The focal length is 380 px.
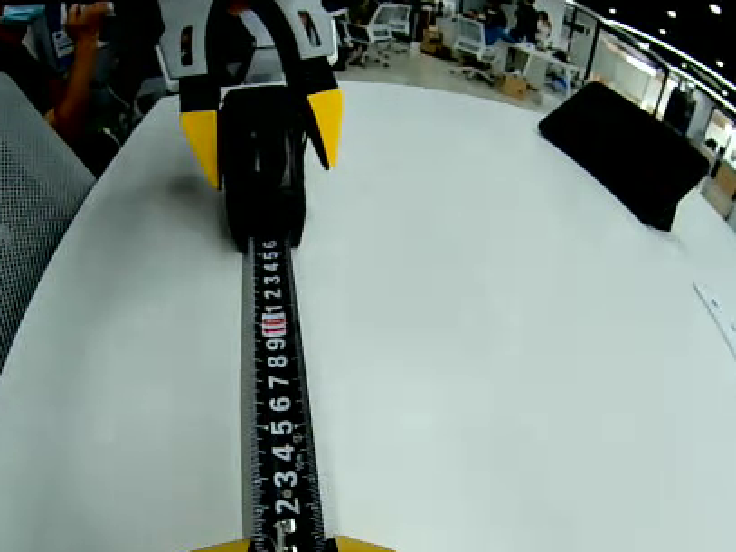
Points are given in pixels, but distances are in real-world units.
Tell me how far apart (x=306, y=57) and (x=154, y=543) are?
252 mm

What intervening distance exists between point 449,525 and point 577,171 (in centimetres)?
45.1

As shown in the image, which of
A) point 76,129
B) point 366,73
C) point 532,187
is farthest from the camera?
point 366,73

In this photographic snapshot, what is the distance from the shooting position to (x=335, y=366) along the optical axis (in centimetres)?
16.9

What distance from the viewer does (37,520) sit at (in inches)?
3.43

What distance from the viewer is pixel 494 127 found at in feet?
1.536

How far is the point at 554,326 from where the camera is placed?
0.214 meters

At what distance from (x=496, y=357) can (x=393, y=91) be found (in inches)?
18.05

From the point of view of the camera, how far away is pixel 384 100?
477 millimetres

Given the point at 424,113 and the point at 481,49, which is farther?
the point at 481,49

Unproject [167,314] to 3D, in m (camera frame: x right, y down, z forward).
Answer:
(-0.103, 0.017, 0.178)

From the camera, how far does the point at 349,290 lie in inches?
8.09

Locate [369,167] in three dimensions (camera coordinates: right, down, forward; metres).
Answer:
(0.004, -0.091, 0.314)

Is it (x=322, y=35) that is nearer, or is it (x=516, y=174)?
(x=322, y=35)

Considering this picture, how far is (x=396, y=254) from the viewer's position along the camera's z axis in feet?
0.768

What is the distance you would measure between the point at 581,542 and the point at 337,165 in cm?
30.2

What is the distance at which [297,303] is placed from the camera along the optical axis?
18.4 cm

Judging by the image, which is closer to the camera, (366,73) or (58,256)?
(58,256)

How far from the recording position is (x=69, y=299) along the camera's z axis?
6.95 inches

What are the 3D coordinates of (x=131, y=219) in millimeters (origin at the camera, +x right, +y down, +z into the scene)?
(-166, -48, 237)

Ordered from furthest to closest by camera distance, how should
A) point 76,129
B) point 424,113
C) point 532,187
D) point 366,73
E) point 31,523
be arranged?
point 366,73 → point 76,129 → point 424,113 → point 532,187 → point 31,523

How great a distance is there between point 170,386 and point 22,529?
0.099m

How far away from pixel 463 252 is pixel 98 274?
0.761 feet
